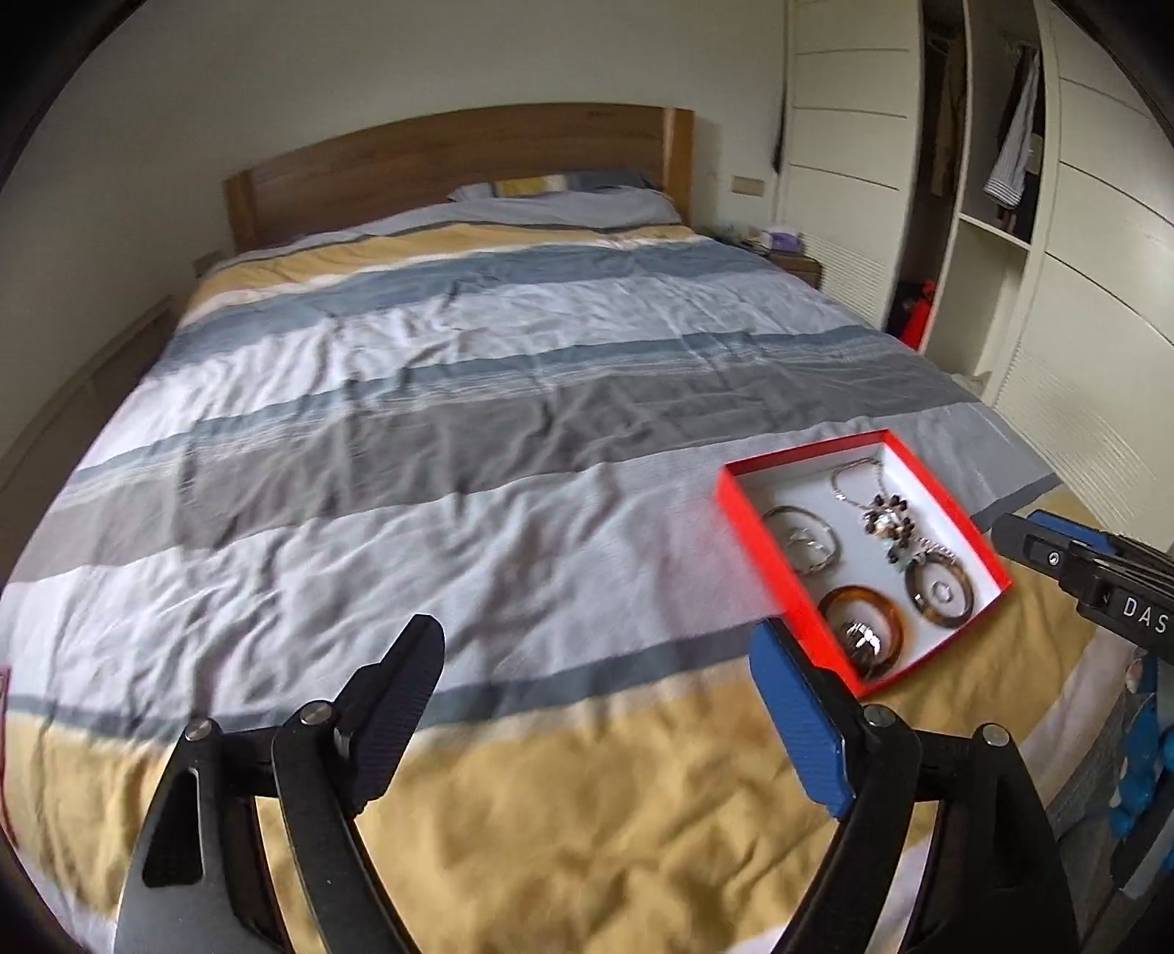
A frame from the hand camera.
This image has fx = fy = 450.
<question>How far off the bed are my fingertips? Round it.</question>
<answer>I'd estimate 14 centimeters.</answer>
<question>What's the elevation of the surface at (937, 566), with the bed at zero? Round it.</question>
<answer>It's 0 centimeters up.</answer>
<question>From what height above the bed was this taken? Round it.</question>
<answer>The camera is at 26 centimeters.</answer>
